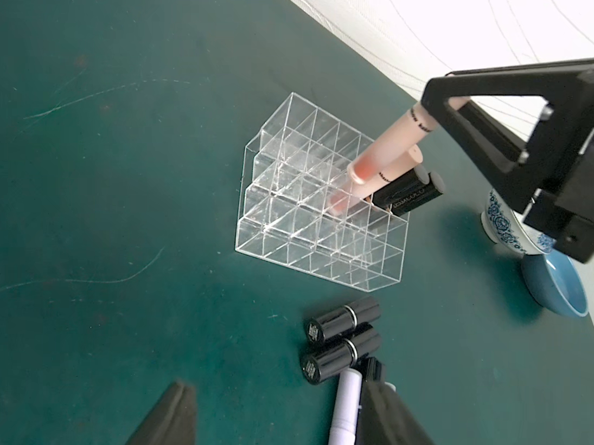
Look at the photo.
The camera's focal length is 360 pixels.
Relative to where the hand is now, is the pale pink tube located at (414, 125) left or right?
Looks like right.
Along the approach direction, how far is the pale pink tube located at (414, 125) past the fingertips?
Something like 15.1 cm.
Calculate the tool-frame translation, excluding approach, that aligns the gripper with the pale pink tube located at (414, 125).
You'd move 8.1 cm right and 2.6 cm up.
